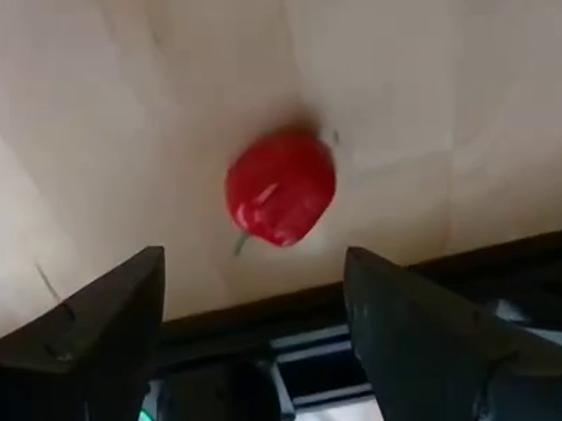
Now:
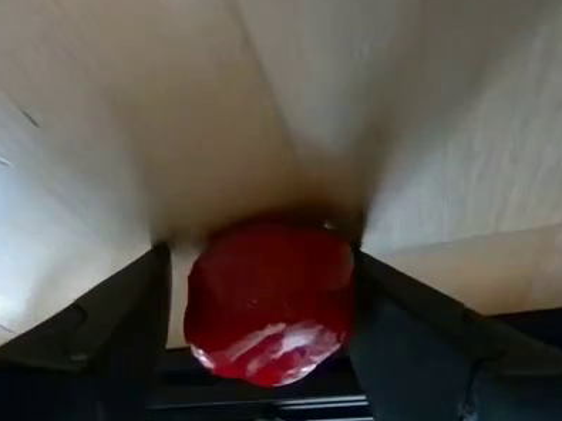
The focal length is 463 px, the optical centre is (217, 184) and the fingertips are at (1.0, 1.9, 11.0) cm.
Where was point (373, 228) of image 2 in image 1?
[343, 148]
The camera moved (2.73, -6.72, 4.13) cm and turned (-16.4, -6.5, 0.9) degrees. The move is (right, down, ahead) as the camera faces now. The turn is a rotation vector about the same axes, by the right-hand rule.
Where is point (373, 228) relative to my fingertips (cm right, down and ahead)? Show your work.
Same point in image 1: (343, 148)
Lens distortion: small
With the camera's turn undone = (343, 148) rotated by (16.4, 6.5, -0.9) degrees = (411, 0)
Shift in y = 0 - 228 = -228 px
Pixels from centre = 0 - 184 = -184 px
Depth = (focal length * move down - pixels from centre * move ahead) / shift = (463 * (-6.72) - (-184) * 4.13) / (-228) = (-3111.36 - (-759.92)) / (-228) = -2351.44 / (-228) = 10.3 cm
Right of the camera = (x - centre x) * depth / focal length = (373 - 217) * 10.3 / 463 = 3.5 cm
Down from the camera = (y - centre y) * depth / focal length = (228 - 184) * 10.3 / 463 = 1.0 cm
Offset = (right, down, depth) - fingertips = (3.5, 1.0, 10.3) - (1.0, 1.9, 11.0) = (2.5, -0.9, -0.7) cm
Is that point where the fingertips would close? maybe
